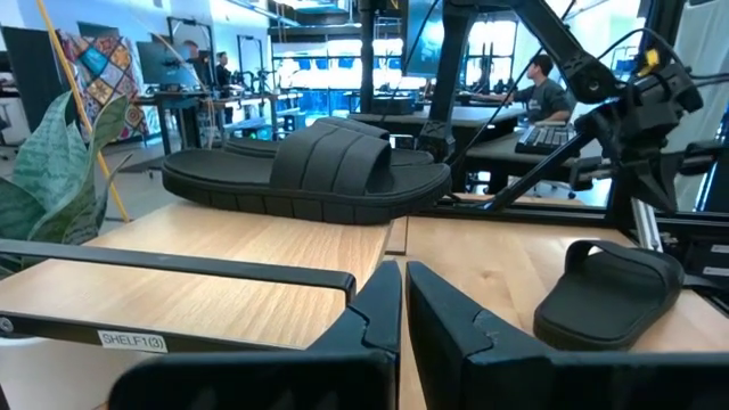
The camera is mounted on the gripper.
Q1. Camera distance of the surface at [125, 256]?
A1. 5.8 in

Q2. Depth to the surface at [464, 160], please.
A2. 37.9 in

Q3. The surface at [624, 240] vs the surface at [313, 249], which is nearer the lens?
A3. the surface at [313, 249]

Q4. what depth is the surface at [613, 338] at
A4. 13.1 in

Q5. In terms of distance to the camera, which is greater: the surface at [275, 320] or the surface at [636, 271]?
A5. the surface at [636, 271]

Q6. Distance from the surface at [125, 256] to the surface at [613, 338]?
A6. 15.1 in

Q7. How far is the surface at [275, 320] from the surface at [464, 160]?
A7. 34.3 in

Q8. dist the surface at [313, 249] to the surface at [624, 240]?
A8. 23.1 in

